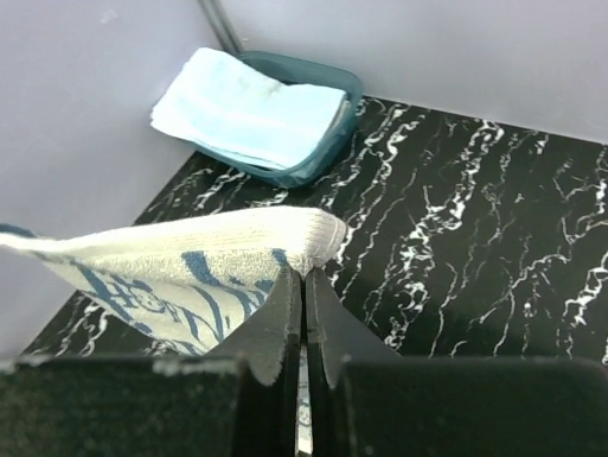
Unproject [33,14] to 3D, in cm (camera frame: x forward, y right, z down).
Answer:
(66.2, -39.2, -30.9)

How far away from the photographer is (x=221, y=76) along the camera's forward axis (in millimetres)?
872

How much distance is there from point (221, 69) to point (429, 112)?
396mm

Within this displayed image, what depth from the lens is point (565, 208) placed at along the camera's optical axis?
61.8cm

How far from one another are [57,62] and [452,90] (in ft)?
2.039

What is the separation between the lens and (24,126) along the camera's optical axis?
70.6 centimetres

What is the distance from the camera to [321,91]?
81.4 centimetres

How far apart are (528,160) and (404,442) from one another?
733 mm

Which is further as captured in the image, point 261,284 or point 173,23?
point 173,23

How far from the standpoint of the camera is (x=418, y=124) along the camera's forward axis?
0.783 meters

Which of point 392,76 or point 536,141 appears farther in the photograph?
point 392,76

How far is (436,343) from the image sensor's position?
57.4 cm

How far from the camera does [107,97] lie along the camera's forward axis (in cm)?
79.4

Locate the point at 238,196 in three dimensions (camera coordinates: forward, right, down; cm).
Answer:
(81.9, -11.4, -5.7)

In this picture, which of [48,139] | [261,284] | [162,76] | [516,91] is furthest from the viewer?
[162,76]

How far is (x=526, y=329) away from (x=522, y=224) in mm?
149

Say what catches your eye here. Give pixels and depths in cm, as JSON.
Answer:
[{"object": "light blue towel", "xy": [245, 108], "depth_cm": 84.9}, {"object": "teal basket", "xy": [322, 147], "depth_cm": 75.9}]

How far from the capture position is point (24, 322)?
0.810 meters
